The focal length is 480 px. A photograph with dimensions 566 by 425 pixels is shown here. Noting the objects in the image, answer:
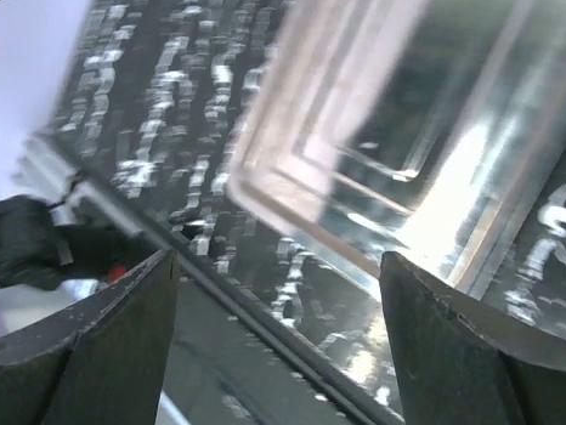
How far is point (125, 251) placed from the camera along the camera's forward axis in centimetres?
55.2

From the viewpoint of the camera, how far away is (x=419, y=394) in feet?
0.351

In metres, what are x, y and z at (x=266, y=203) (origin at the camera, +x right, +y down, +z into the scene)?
(-0.015, -0.009, 0.441)

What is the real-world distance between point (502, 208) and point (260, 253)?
21.3 centimetres

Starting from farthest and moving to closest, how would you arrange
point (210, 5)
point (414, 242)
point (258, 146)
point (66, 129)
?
point (66, 129) → point (210, 5) → point (258, 146) → point (414, 242)

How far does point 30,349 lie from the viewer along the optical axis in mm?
74

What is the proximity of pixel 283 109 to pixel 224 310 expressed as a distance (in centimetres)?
20.0

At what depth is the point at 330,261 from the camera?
395 mm

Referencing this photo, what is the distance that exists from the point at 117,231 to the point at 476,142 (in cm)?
41.2

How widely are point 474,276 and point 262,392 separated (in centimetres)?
21.2

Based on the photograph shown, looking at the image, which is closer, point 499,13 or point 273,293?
point 499,13

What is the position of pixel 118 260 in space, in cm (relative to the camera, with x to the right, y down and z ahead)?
(-18.7, 5.4, 54.3)

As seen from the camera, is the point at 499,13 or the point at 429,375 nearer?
the point at 429,375

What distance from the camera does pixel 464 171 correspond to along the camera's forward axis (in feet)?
1.104

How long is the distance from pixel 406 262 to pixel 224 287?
1.172 ft

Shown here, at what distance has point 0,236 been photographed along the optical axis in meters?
0.450

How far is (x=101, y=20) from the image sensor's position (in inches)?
25.92

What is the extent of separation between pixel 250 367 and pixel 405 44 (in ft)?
1.009

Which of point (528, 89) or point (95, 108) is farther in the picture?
point (95, 108)

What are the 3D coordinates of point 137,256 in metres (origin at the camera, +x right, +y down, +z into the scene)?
(-0.167, 0.051, 0.548)

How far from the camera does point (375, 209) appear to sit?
1.233 feet

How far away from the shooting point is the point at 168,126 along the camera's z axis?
54.3 cm

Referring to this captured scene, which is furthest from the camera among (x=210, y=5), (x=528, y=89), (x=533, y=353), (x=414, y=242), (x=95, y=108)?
(x=95, y=108)
